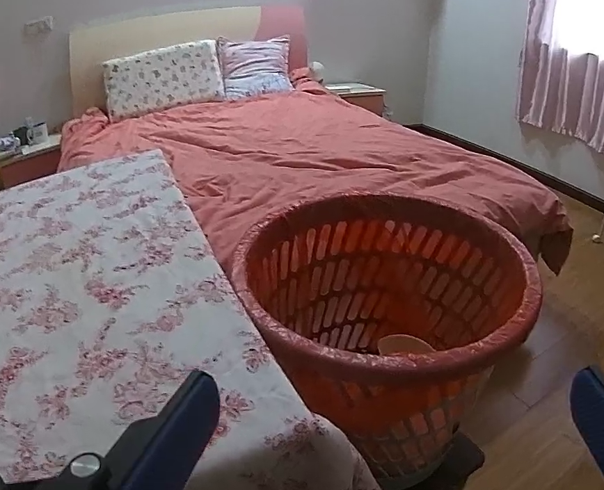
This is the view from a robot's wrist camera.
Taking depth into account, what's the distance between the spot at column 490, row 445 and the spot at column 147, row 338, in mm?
Around 970mm
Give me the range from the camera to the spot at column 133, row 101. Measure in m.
Around 2.082m
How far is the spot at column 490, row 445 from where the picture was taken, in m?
Around 0.920m
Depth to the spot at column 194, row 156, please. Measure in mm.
Around 1462mm
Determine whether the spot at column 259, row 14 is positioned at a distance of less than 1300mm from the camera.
No
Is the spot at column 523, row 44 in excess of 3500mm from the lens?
No
